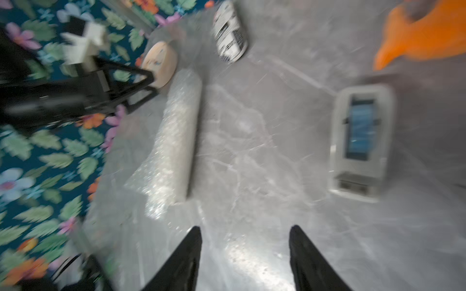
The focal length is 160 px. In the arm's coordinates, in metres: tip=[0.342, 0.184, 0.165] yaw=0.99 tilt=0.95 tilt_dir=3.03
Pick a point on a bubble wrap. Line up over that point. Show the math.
Bubble wrap: at (161, 178)
Where the gripper would land: (302, 219)
Gap right in the picture ≈ -0.224 m
Gap up in the picture ≈ 0.057 m
Picture right, in the arm's axes = (cos(yaw), sin(yaw)) = (cos(0.99), sin(0.99)) = (0.549, 0.836)
Picture up, in the arm's axes = (-sin(yaw), cos(yaw)) = (-0.836, 0.549)
Move = gap right × picture right + gap up × picture up = -0.224 × (0.549, 0.836) + 0.057 × (-0.836, 0.549) = (-0.171, -0.156) m
Goal = tip + move = (0.342, 0.184) + (-0.171, -0.156) = (0.171, 0.028) m
Distance to move = √((-0.171)² + (-0.156)²) = 0.231 m
Already lined up (within 0.02 m)? 0.231 ≥ 0.02, so no
